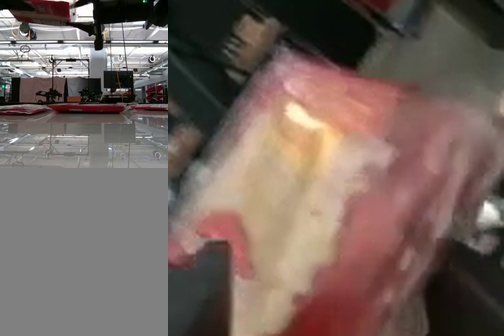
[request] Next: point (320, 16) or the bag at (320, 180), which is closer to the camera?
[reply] bag at (320, 180)
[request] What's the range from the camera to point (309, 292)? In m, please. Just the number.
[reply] 0.11
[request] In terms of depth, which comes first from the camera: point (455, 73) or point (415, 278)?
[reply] point (415, 278)
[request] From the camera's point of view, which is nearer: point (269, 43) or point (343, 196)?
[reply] point (343, 196)
